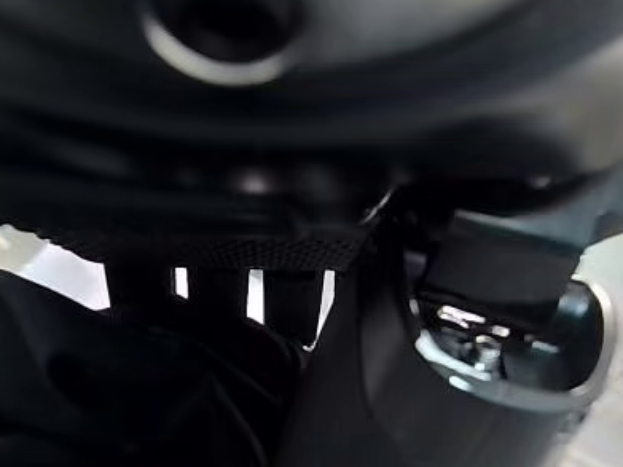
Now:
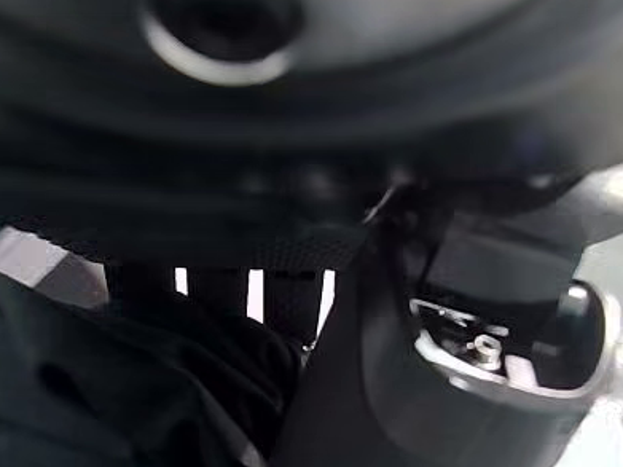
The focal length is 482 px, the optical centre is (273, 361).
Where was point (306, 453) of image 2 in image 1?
on the gripper
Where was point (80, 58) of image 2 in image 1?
on the gripper
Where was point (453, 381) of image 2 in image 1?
moved
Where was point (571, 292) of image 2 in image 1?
on the gripper
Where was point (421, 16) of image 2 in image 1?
on the gripper
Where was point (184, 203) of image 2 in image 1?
on the gripper
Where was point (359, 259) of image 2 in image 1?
on the gripper
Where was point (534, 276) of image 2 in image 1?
on the gripper
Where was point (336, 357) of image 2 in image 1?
on the gripper
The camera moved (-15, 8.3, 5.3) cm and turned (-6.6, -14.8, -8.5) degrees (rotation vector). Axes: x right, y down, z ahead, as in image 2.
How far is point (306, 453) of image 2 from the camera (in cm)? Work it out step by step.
In image 1: it moves with the camera, so can't triangulate
Estimated depth ≈ 7.6 cm
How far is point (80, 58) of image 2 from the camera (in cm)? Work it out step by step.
In image 1: it moves with the camera, so can't triangulate
Estimated depth ≈ 4.5 cm
